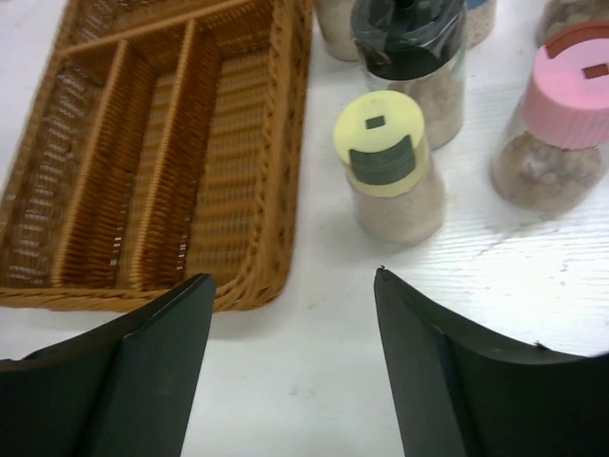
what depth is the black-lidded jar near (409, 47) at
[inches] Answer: approximately 7.7 in
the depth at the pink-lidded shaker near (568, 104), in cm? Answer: approximately 16.0 cm
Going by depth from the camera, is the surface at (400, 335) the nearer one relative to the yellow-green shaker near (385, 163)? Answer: yes
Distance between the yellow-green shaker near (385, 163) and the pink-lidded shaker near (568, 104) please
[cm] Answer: approximately 8.1 cm
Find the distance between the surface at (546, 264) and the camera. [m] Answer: approximately 0.237 m
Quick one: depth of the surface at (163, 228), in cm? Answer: approximately 30.7 cm
